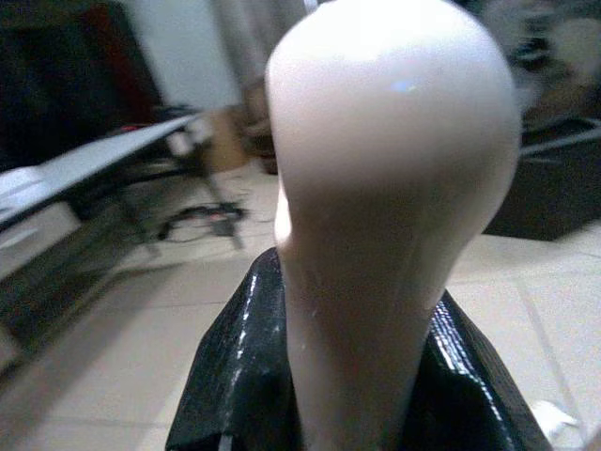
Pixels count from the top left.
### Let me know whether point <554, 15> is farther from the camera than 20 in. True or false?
True

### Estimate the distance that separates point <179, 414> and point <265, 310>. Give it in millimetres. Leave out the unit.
19

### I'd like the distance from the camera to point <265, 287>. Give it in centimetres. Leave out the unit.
6.4

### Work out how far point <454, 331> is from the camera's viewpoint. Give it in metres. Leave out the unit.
0.061

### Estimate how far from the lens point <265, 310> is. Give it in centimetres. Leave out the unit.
6.1

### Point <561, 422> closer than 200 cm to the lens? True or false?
True

